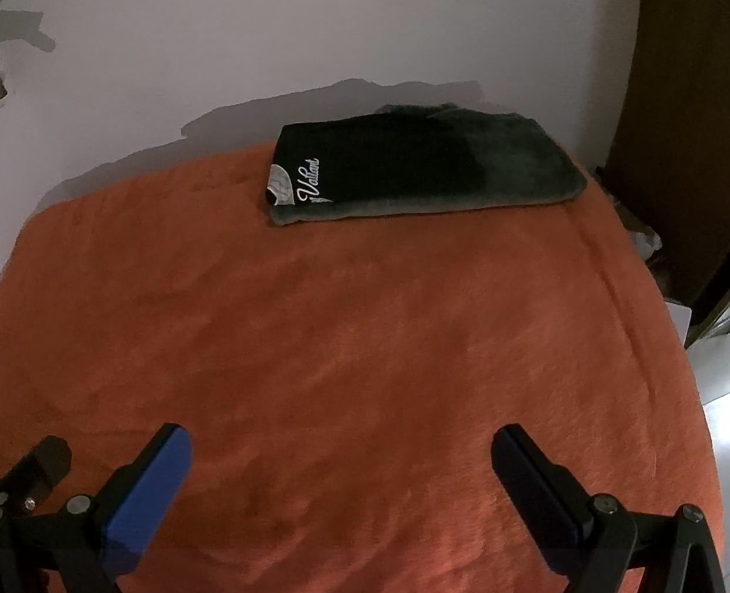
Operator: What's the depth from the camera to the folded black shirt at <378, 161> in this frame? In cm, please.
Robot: approx. 58.8 centimeters
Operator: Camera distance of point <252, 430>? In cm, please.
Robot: approx. 36.9 centimeters
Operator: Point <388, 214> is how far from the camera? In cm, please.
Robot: approx. 56.1 centimeters
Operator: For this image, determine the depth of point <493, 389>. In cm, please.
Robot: approx. 38.3 centimeters
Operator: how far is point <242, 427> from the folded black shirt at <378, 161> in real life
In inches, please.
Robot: approx. 18.3 inches
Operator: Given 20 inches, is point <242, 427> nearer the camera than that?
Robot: yes
